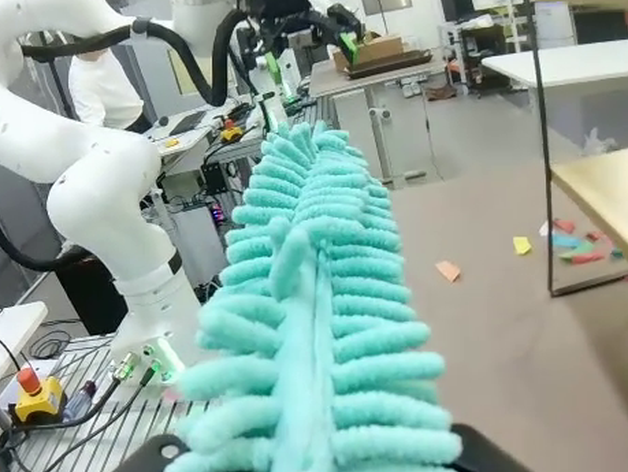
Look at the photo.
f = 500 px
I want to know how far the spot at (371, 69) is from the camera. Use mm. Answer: 2103 millimeters
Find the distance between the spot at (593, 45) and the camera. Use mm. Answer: 1752 millimeters
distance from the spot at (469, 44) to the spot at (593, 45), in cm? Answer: 351.3 centimeters
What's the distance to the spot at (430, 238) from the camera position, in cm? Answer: 72.3 centimeters
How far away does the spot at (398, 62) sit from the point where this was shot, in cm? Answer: 208.9 centimeters
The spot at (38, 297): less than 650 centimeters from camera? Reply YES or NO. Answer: YES
